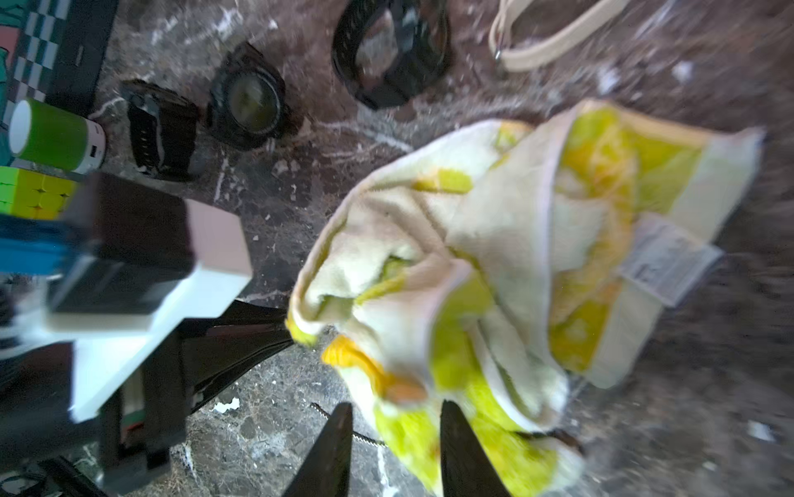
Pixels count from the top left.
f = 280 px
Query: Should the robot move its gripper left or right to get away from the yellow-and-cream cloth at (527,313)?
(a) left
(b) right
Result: a
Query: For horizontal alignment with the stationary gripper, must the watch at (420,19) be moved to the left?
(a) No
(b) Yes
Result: b
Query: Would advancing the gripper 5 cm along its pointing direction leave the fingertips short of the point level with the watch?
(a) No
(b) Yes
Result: b
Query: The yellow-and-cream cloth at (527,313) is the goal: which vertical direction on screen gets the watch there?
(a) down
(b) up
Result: a
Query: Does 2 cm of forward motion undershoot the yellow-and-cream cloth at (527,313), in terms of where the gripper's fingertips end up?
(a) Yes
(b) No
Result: a
